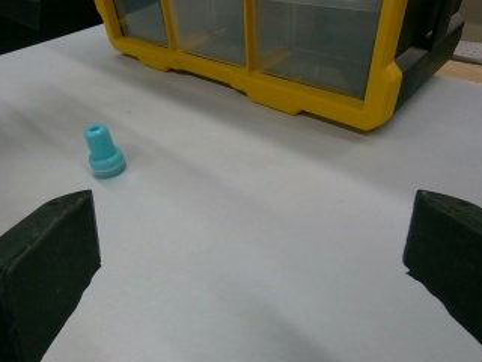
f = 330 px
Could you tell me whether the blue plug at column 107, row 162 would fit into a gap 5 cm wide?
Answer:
Yes
